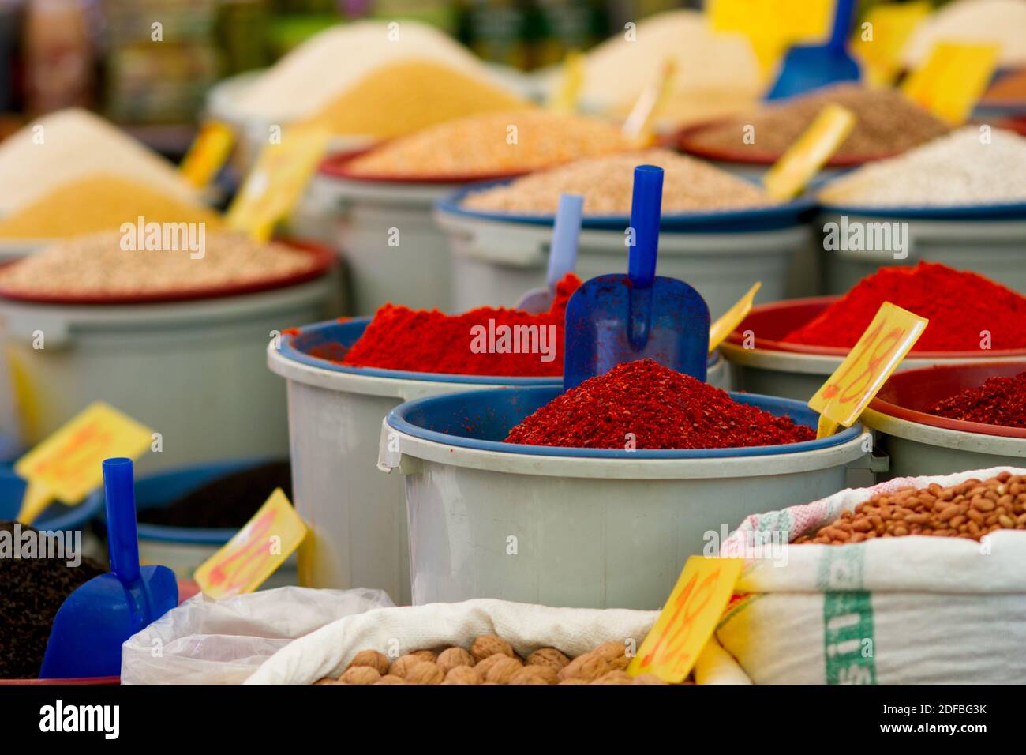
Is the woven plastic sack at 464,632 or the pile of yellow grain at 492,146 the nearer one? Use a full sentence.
Depth-wise, of the woven plastic sack at 464,632 and the pile of yellow grain at 492,146, the nearer is the woven plastic sack.
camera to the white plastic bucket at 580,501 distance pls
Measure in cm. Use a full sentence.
The depth of the white plastic bucket at 580,501 is 180 cm.
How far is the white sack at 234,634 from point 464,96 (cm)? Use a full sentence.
The white sack at 234,634 and point 464,96 sit about 192 cm from each other.
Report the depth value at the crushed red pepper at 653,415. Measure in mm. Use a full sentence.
Along the camera's viewing axis, the crushed red pepper at 653,415 is 1875 mm out.
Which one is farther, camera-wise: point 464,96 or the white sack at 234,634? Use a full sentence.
Of point 464,96 and the white sack at 234,634, the more remote from the camera is point 464,96.
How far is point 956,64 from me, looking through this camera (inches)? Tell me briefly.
Point 956,64 has a depth from the camera of 132 in.
